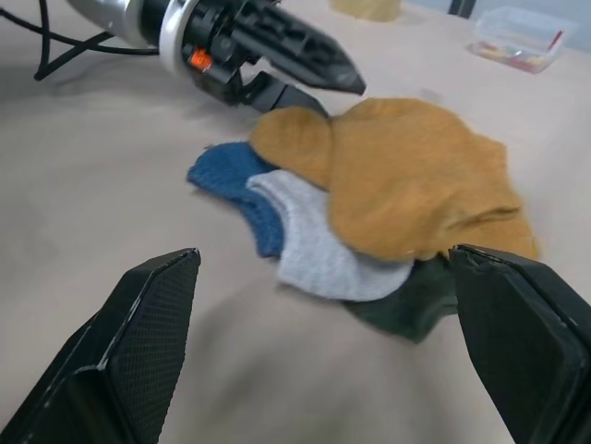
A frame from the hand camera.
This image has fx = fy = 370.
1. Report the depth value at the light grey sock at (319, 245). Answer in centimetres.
15.7
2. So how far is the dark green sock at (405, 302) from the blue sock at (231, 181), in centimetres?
10.7
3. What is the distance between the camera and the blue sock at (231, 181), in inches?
7.7
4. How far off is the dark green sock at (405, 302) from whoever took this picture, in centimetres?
15.8
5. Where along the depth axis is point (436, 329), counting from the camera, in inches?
6.2
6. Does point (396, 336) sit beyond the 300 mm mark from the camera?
no
